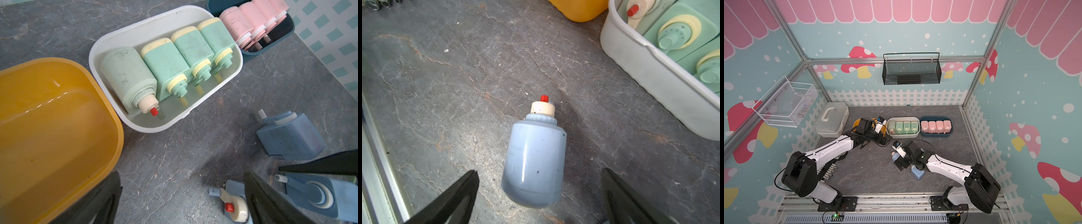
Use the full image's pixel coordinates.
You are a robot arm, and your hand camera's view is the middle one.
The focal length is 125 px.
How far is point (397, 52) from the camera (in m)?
0.237
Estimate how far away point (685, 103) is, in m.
0.155
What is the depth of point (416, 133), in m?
0.200
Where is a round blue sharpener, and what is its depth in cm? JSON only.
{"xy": [534, 158], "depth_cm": 10.1}
